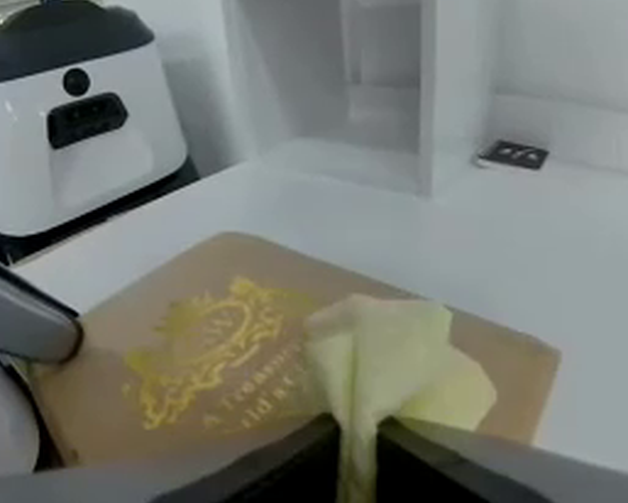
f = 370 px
What is the Euclidean distance between the spot at pixel (450, 133) and the spot at pixel (350, 45)? Answer in centimeters. Leave out the unit.
33.1

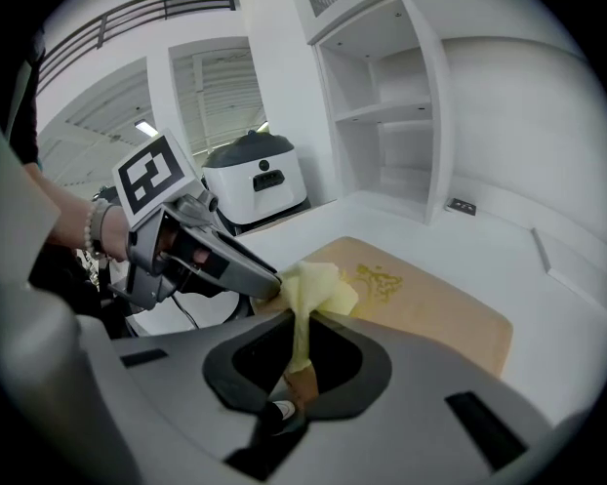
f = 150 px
What is the Euclidean distance between the spot at pixel (228, 224) and the cloth at (319, 288)? Answer in centimeters. Leave out the unit.
76.7

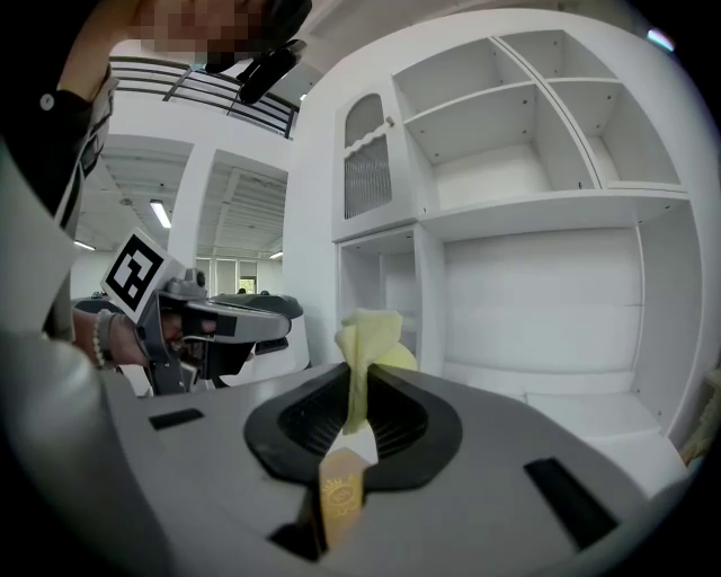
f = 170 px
What is the Euclidean distance between the spot at pixel (285, 132) and the cloth at (366, 339)? Answer in centimeters. Leave out the unit.
260.8

